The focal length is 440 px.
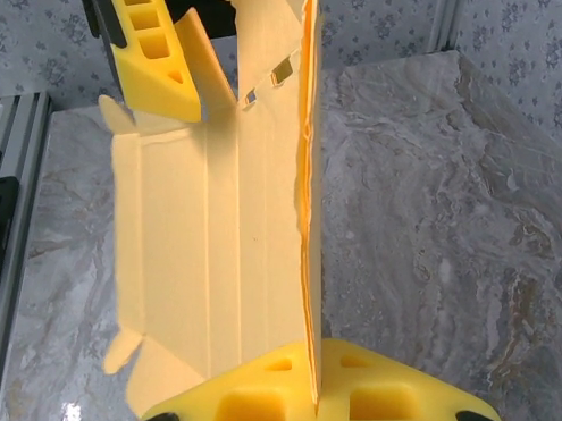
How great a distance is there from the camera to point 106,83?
767 mm

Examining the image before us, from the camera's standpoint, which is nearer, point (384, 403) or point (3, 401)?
point (384, 403)

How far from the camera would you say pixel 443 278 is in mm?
475

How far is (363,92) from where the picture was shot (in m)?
0.715

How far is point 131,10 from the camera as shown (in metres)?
0.177

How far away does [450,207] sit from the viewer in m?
0.543

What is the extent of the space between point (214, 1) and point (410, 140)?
1.518ft

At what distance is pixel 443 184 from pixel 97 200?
44.7 centimetres

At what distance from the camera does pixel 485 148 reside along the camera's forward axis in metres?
0.613

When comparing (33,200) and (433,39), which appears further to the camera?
(433,39)

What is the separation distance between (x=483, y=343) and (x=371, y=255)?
14.5 cm

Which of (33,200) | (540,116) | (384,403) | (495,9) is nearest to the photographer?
(384,403)

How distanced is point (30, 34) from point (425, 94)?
619 mm

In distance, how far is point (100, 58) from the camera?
28.80 inches

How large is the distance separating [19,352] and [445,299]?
427mm

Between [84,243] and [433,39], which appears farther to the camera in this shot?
[433,39]

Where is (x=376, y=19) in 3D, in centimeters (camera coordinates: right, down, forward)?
(17.6, -35.2, 79.3)

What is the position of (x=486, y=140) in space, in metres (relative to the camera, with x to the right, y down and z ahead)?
(0.300, -0.103, 0.624)

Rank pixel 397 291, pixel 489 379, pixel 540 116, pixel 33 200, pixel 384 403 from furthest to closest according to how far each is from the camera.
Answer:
pixel 540 116 > pixel 33 200 > pixel 397 291 > pixel 489 379 > pixel 384 403

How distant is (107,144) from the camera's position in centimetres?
65.4

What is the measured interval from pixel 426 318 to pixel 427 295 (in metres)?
0.027

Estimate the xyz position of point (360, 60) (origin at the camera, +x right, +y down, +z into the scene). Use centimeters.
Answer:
(15.5, -29.3, 84.7)

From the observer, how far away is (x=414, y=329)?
43.8cm
